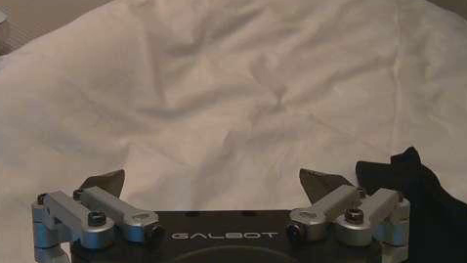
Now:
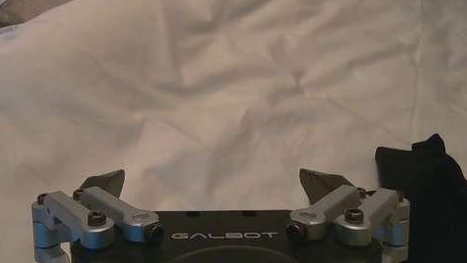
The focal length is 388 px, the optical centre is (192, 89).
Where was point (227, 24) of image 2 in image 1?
[209, 46]
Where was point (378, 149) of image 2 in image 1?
[358, 163]
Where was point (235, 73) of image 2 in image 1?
[218, 94]
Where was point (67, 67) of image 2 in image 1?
[52, 97]
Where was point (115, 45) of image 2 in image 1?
[99, 72]
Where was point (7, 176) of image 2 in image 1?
out of view
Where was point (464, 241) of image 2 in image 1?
[442, 250]
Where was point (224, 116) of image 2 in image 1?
[207, 138]
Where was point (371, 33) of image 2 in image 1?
[350, 48]
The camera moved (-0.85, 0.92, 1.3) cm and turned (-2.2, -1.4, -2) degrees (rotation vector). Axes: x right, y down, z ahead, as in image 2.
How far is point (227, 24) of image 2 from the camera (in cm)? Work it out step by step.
Same point in image 1: (209, 46)
Lens distortion: small
Without the rotation = (209, 46) rotated by (2.2, 1.4, 2) degrees = (220, 32)
Disparity in y = 32 - 24 = 8 px, too small to triangulate
Depth ≈ 59.3 cm
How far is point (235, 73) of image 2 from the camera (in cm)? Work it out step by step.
Same point in image 1: (218, 94)
Lens distortion: small
Without the rotation = (218, 94) rotated by (2.2, 1.4, 2) degrees = (228, 80)
Disparity in x = 228 - 235 = -7 px, too small to triangulate
Depth ≈ 49.7 cm
